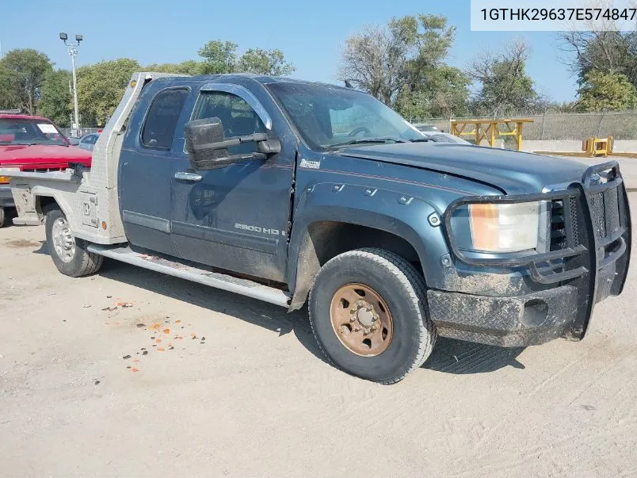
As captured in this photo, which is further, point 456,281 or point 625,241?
point 625,241

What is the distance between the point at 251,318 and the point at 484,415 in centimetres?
235

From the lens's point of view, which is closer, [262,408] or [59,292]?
[262,408]

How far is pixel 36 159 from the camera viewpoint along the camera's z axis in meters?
9.05

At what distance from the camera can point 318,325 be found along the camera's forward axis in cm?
405

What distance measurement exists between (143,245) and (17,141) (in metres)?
6.13

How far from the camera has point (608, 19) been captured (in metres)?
37.5

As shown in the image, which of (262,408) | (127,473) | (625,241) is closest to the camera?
(127,473)

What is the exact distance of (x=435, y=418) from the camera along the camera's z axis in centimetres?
344

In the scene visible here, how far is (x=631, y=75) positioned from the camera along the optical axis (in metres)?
39.4

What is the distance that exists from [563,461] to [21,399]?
324cm

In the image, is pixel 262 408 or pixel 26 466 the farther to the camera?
pixel 262 408

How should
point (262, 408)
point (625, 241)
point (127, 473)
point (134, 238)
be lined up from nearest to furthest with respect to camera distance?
point (127, 473)
point (262, 408)
point (625, 241)
point (134, 238)

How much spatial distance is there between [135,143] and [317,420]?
3.22m

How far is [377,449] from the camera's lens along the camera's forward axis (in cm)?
314

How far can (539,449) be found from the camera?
3.12m

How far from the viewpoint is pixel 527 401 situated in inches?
144

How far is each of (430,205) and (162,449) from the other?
2009 millimetres

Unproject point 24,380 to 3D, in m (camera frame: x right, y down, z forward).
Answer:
(-2.00, 0.97, 3.97)

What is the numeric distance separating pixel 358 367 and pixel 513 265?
126 centimetres

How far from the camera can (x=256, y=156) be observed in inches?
166

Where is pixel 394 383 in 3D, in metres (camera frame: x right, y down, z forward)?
(0.50, 0.95, 3.83)

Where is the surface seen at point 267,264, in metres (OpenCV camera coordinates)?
(-0.38, 0.19, 4.35)
